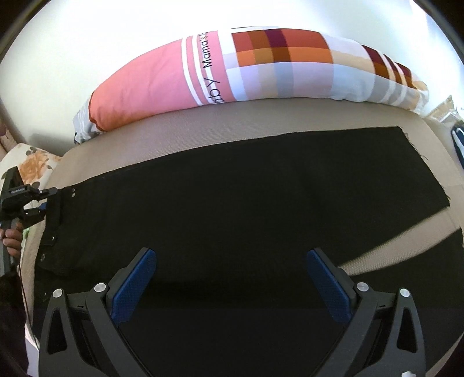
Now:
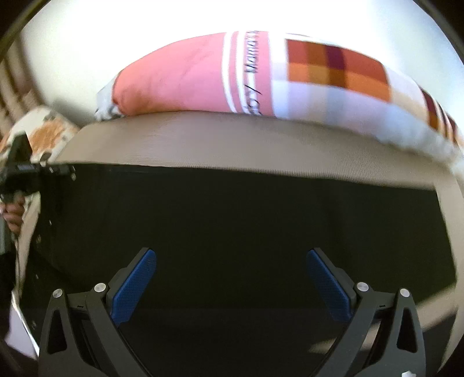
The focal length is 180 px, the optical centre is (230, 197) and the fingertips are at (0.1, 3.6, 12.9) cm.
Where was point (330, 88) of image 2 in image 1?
[276, 63]
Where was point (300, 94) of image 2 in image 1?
[252, 74]
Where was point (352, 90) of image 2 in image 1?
[296, 61]
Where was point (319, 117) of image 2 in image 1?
[272, 90]
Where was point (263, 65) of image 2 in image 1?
[217, 59]
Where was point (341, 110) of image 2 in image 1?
[290, 79]
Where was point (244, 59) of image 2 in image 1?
[200, 58]
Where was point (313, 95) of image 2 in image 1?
[262, 73]
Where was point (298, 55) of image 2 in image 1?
[243, 44]
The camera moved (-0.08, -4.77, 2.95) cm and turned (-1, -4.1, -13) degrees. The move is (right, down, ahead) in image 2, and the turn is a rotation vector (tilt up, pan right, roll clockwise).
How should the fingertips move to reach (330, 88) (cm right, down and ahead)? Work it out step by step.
In image 1: (276, 63)
Lens distortion: too large to triangulate
Depth ≈ 19.3 cm
Right of the camera ≈ 14.4 cm
Down from the camera ≈ -15.7 cm
From the fingertips = (right, down, depth) − fingertips = (14.4, -15.7, 19.3) − (0.1, 3.6, 12.9) = (14.3, -19.3, 6.4) cm
Between the fingers? no
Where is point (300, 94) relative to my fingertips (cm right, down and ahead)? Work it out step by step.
In image 1: (252, 74)
Lens distortion: too large to triangulate
Depth ≈ 21.8 cm
Right of the camera ≈ 10.3 cm
Down from the camera ≈ -15.2 cm
From the fingertips = (right, down, depth) − fingertips = (10.3, -15.2, 21.8) − (0.1, 3.6, 12.9) = (10.2, -18.8, 8.9) cm
Between the fingers? no
